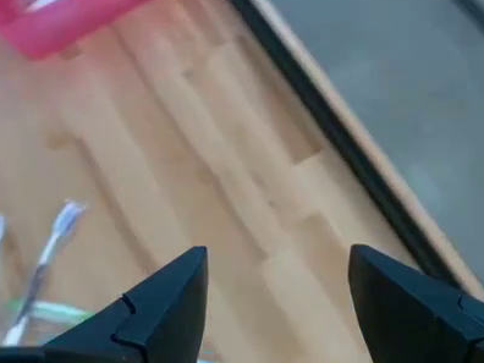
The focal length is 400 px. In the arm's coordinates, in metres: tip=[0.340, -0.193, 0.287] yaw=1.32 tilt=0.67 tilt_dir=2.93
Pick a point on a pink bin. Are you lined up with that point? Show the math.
Pink bin: pixel (40, 31)
Where the gripper would land if lowered vertically: (270, 309)
Error right in the picture: about -0.249 m
Error up in the picture: about 0.289 m
Picture right, in the arm's axes = (cos(yaw), sin(yaw)) = (cos(1.32), sin(1.32)) = (0.248, 0.969)
Picture up, in the arm's axes = (-sin(yaw), cos(yaw)) = (-0.969, 0.248)
Move = error right * picture right + error up * picture up = -0.249 * (0.248, 0.969) + 0.289 * (-0.969, 0.248) = (-0.342, -0.170) m
Goal = tip + move = (0.340, -0.193) + (-0.342, -0.170) = (-0.002, -0.363) m
Length of the move = sqrt((-0.342)^2 + (-0.170)^2) = 0.382 m
Lined up (within 0.02 m)? 0.382 >= 0.02, so no
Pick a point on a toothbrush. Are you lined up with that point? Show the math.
Toothbrush: pixel (65, 220)
Where the gripper would land if lowered vertically: (270, 309)
Error right in the picture: about -0.209 m
Error up in the picture: about 0.087 m
Picture right, in the arm's axes = (cos(yaw), sin(yaw)) = (cos(1.32), sin(1.32)) = (0.248, 0.969)
Picture up, in the arm's axes = (-sin(yaw), cos(yaw)) = (-0.969, 0.248)
Move = error right * picture right + error up * picture up = -0.209 * (0.248, 0.969) + 0.087 * (-0.969, 0.248) = (-0.136, -0.181) m
Goal = tip + move = (0.340, -0.193) + (-0.136, -0.181) = (0.204, -0.374) m
Length of the move = sqrt((-0.136)^2 + (-0.181)^2) = 0.226 m
Lined up (within 0.02 m)? 0.226 >= 0.02, so no
